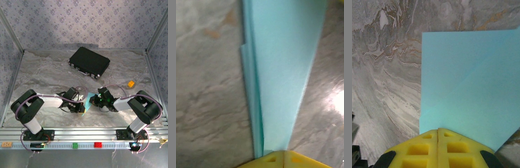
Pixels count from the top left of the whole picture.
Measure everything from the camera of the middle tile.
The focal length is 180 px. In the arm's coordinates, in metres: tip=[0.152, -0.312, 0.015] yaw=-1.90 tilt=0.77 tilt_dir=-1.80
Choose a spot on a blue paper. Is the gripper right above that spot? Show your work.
Blue paper: pixel (282, 66)
Where the gripper would land: (277, 157)
Offset right in the picture ~ 0.000 m
Offset up in the picture ~ 0.050 m
Picture right, in the arm's axes = (cos(yaw), sin(yaw)) = (cos(-1.90), sin(-1.90)) = (-0.323, -0.946)
Picture up, in the arm's axes = (-sin(yaw), cos(yaw)) = (0.946, -0.323)
Move = offset right * picture right + offset up * picture up = 0.000 * (-0.323, -0.946) + 0.050 * (0.946, -0.323) = (0.047, -0.016) m
Goal = tip + move = (0.152, -0.312) + (0.047, -0.016) = (0.199, -0.328) m
Length of the move = sqrt(0.047**2 + (-0.016)**2) = 0.050 m
Lined up (within 0.02 m)? 0.050 >= 0.02, so no
